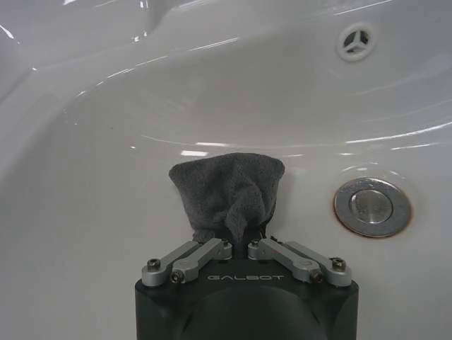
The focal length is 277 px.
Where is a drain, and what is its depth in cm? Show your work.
Pixel: (371, 207)
Opposite edges: (372, 178), (372, 237)
Apparent size = 237 - 178 = 59 px
True size: about 5.1 cm
Depth = focal length * true size / apparent size = 277 * 5.1 / 59 = 23.9 cm
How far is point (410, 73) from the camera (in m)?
0.21
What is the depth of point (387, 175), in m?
0.24
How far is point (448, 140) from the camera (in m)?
0.22
